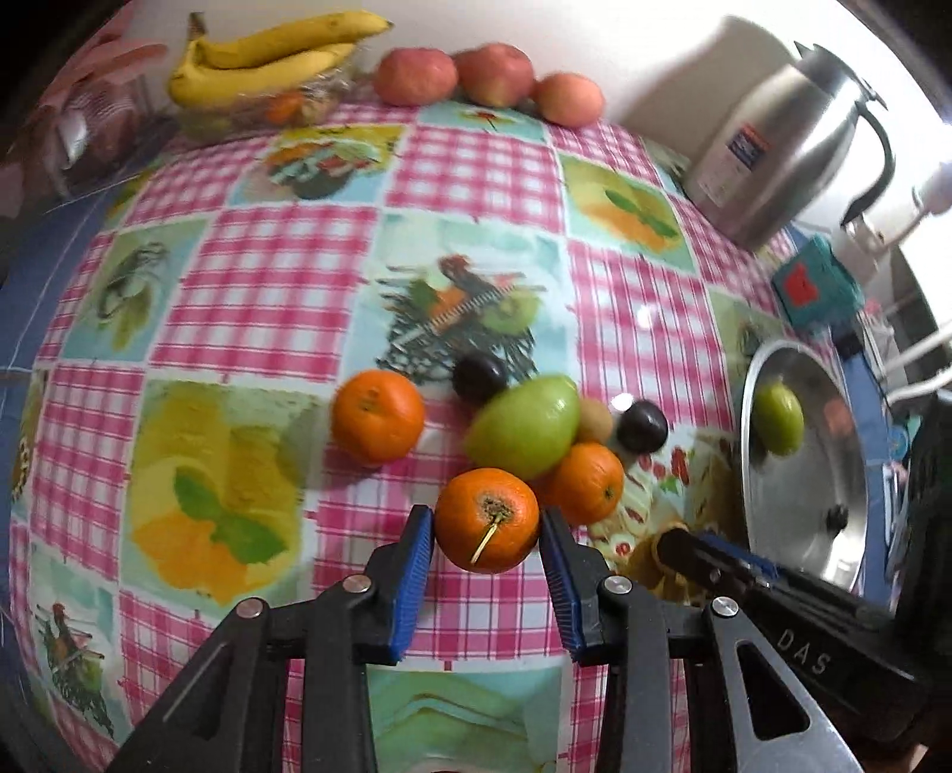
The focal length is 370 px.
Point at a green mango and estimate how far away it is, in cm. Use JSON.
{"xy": [527, 427], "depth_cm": 13.9}
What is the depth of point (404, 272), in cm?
19.2
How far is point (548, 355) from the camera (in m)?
0.194
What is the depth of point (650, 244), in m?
0.242
